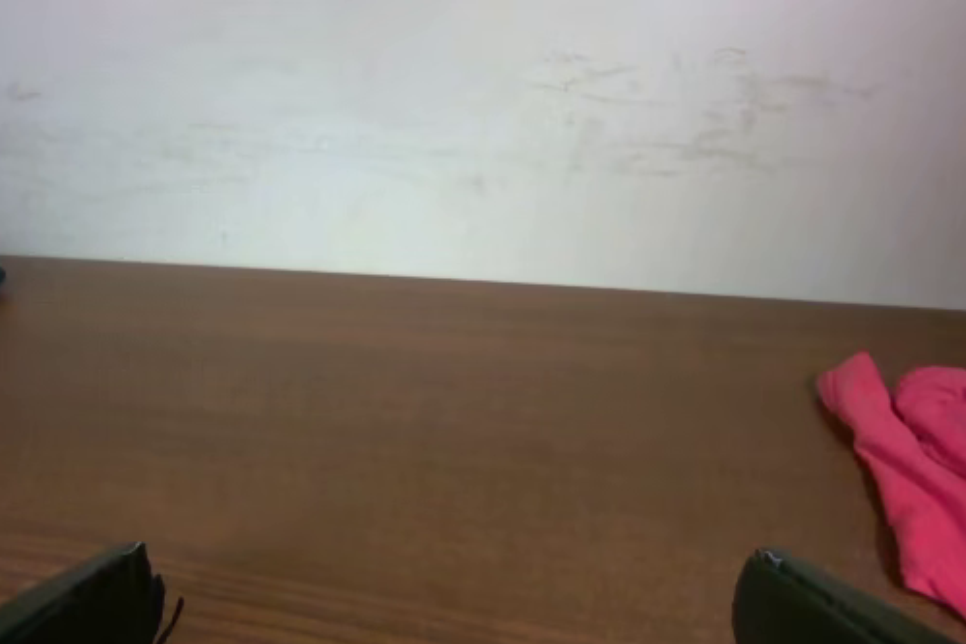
From the jaws, how far left or right is the coral cloth at (965, 447)? [centimeters] Just the number. Positive means left. -30.1
What's the depth of the coral cloth at (965, 447) in this frame? [centimeters] Just the number. 36.2
